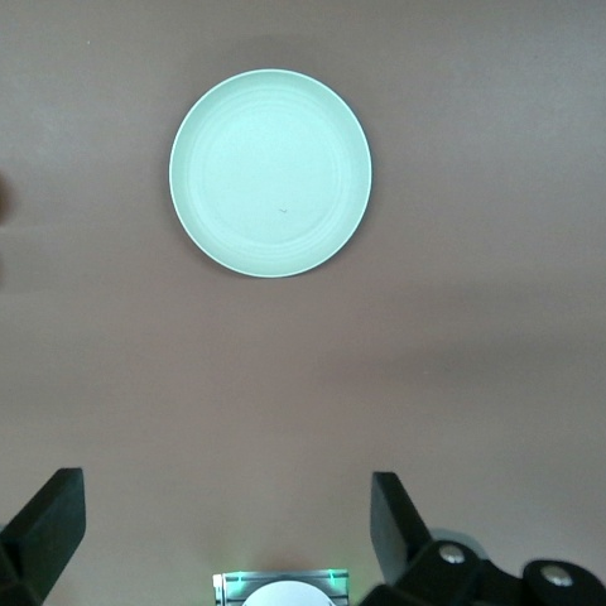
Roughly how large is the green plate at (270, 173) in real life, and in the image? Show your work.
Physical size ~ 22.9 cm
Edges: (270, 70), (270, 278)
Size in the image = 278 - 70 = 208 px
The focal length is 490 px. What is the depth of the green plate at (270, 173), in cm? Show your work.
Distance = focal length * physical size / size in the image = 490 * 22.9 / 208 = 53.9 cm
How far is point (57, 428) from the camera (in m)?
0.640
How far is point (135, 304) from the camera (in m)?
0.602
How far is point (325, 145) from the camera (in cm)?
55.8
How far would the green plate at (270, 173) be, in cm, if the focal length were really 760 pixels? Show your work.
Distance = focal length * physical size / size in the image = 760 * 22.9 / 208 = 83.7 cm
